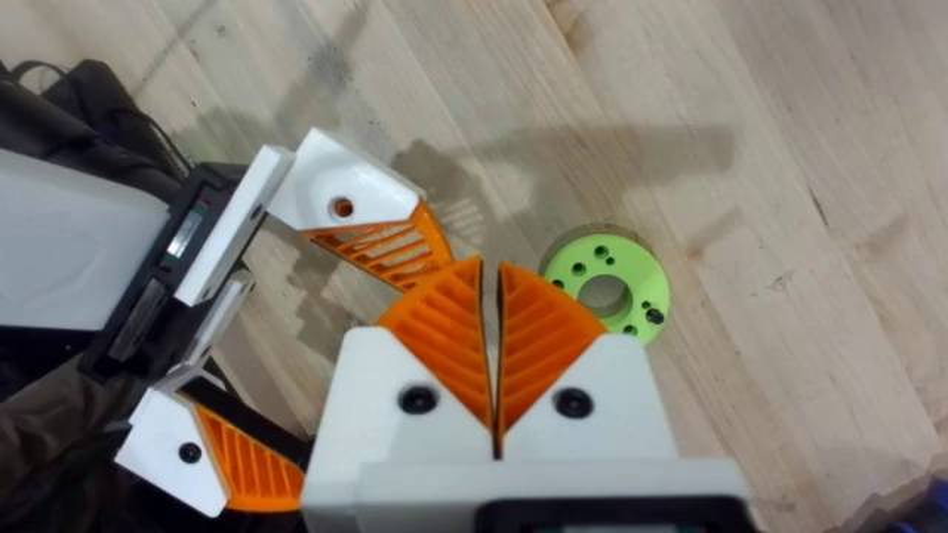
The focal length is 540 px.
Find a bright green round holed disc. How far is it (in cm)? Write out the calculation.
Location: (600, 253)
Edge pixels: (569, 243), (665, 320)
Size in the image = √((665 − 569)² + (320 − 243)²) = 123 px
True size ≈ 8.3 cm
Distance from the camera = focal length × true size / size in the image = 540 × 8.3 / 123 = 36.4 cm
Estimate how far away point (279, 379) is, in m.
0.44
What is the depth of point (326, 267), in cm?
41.1
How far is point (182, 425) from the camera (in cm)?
23.8
